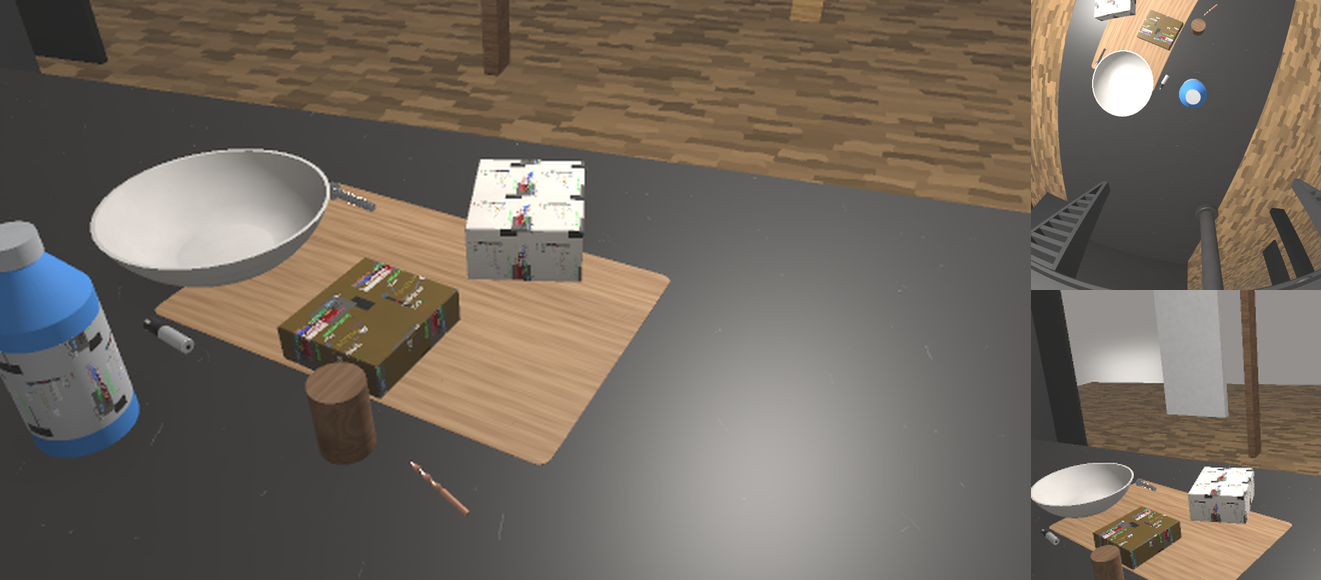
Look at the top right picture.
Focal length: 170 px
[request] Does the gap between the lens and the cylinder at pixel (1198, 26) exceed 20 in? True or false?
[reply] false
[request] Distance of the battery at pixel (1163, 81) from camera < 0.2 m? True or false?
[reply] false
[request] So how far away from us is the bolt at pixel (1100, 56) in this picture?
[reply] around 432 mm
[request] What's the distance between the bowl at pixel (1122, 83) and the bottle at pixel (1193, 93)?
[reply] around 243 mm
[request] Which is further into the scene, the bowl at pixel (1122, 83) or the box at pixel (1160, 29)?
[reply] the bowl
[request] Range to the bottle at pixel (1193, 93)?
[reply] around 333 mm
